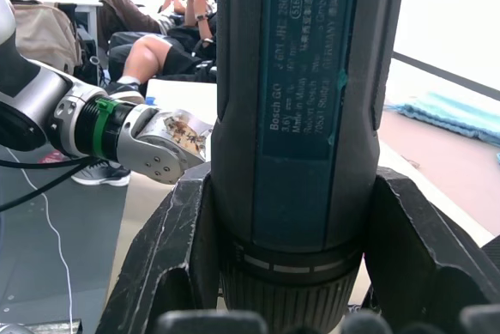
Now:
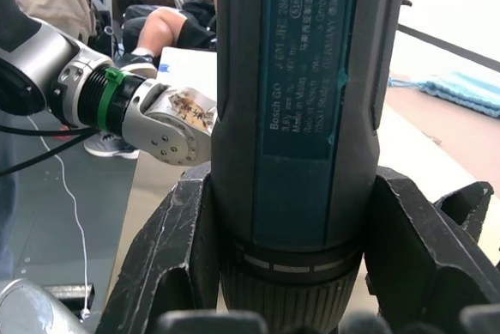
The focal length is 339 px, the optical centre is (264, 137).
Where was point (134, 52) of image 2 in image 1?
[120, 81]
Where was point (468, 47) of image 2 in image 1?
[444, 67]
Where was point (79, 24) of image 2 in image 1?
[64, 55]
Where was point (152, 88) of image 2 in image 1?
moved
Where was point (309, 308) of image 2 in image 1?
on the gripper
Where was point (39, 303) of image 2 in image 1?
out of view
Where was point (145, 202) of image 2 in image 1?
hidden
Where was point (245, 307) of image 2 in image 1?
on the gripper
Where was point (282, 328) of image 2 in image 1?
on the gripper
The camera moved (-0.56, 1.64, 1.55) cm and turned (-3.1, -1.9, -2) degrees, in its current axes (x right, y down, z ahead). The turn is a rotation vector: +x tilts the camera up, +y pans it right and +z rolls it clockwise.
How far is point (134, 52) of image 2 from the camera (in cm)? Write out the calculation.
Same point in image 1: (120, 81)
Lens distortion: small
Corrected for the turn = (120, 81) rotated by (3.1, 1.9, 2) degrees = (134, 58)
Parallax in y = 58 − 52 = 6 px, too small to triangulate
Estimated depth ≈ 125.8 cm
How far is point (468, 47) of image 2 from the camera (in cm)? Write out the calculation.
Same point in image 1: (444, 67)
Lens distortion: small
Corrected for the turn = (444, 67) rotated by (3.1, 1.9, 2) degrees = (464, 53)
Parallax in y = 53 − 47 = 6 px, too small to triangulate
Estimated depth ≈ 104.2 cm
